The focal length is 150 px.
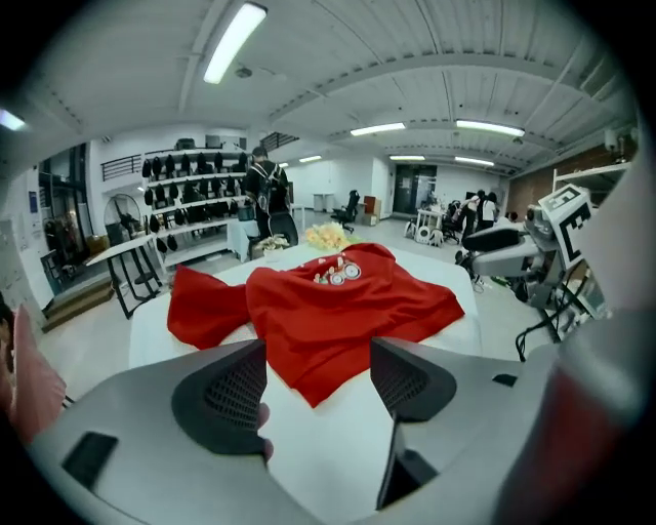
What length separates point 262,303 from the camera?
228 mm

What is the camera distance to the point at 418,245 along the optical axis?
3.213 meters

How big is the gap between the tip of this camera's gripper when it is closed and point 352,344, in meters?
0.110

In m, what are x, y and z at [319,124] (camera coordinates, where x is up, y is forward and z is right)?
(3.436, 3.092, -0.130)

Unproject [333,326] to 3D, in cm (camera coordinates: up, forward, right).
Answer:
(-9.8, 22.6, 1.4)

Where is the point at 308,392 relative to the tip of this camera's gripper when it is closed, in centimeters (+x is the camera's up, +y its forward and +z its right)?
(-9.4, 3.5, -2.7)

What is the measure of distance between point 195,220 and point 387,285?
3.000 metres

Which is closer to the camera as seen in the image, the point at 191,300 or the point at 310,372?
the point at 310,372

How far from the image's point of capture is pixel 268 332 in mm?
208

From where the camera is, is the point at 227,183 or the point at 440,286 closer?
the point at 440,286

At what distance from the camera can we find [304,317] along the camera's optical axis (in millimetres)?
240

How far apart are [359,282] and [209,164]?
305.3 centimetres

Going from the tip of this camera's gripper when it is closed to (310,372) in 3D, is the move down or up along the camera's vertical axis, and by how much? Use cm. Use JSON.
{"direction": "down", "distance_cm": 7.8}

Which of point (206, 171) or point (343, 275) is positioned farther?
point (206, 171)

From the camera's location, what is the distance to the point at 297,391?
0.153m

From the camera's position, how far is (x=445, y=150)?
3321 millimetres

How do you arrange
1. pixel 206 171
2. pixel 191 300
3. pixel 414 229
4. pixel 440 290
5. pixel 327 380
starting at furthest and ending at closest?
1. pixel 414 229
2. pixel 206 171
3. pixel 440 290
4. pixel 191 300
5. pixel 327 380

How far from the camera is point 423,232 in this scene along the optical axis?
3270 mm

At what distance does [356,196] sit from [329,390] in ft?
13.128

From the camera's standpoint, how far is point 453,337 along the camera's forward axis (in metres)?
0.204

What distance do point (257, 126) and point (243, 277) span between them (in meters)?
3.866

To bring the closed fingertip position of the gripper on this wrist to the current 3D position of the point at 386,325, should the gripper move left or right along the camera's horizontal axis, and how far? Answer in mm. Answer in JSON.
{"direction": "right", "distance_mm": 88}

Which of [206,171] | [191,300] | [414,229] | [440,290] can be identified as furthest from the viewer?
[414,229]

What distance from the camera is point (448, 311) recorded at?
242 mm

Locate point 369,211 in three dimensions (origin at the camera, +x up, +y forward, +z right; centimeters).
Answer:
(175.9, 509.6, 155.4)

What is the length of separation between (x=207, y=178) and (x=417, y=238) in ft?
14.472

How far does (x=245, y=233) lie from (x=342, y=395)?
6.949 ft
